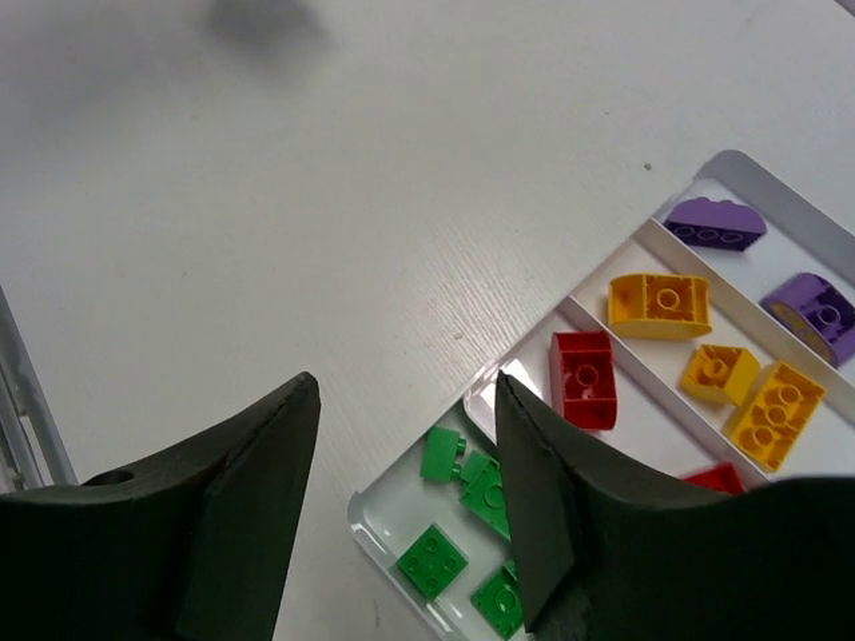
direction to move the green brick near <444, 446> to reach the tray near <665, 428>, left or right: right
Which way the green lego near <432, 564> moves to reach the tray near <665, 428>, left or right in the image: right.
